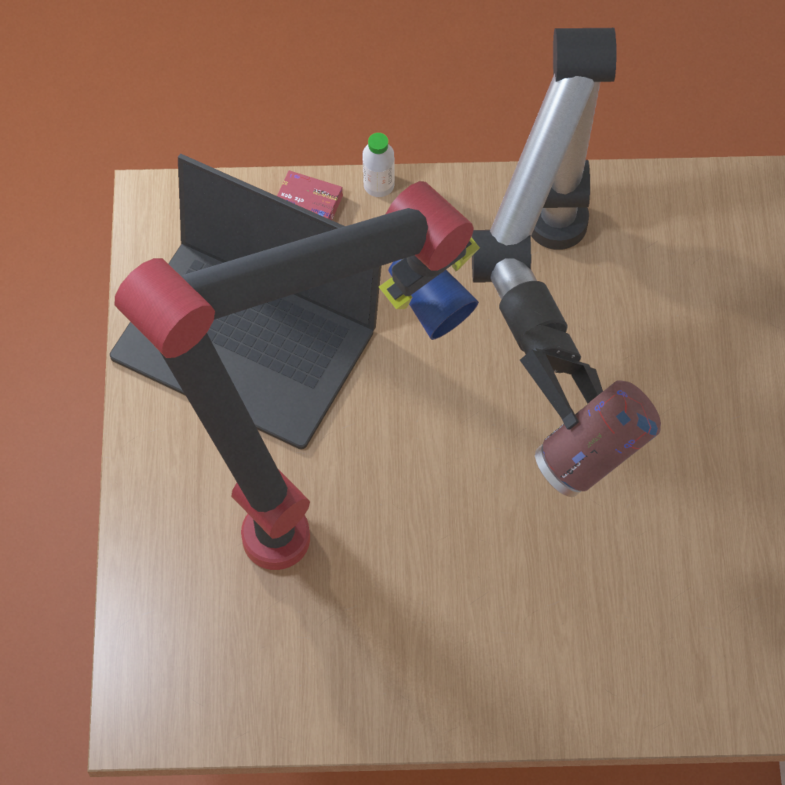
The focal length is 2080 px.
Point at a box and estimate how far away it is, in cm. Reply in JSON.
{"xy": [312, 194], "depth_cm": 317.7}
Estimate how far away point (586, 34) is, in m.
2.682
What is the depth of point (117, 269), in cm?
315.0
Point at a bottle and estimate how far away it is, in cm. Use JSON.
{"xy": [378, 166], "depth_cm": 313.1}
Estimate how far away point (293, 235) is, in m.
2.999
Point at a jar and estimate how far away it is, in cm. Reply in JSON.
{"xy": [598, 439], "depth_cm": 260.4}
